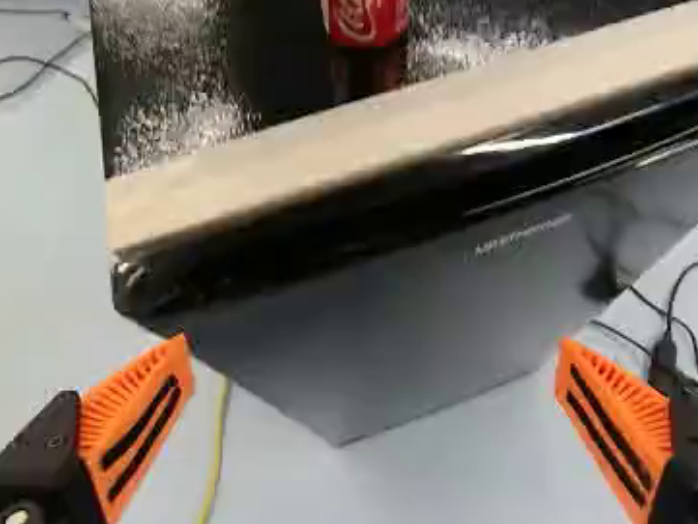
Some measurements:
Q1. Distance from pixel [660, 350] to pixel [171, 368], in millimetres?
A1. approximately 1084 millimetres

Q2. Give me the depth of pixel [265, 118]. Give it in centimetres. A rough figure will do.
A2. approximately 29 centimetres

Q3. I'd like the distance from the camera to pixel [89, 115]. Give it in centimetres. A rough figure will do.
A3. approximately 143 centimetres

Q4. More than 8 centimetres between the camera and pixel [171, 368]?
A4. yes

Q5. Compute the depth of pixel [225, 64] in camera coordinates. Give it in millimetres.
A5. approximately 317 millimetres

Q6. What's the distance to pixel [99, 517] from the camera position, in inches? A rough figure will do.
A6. approximately 5 inches

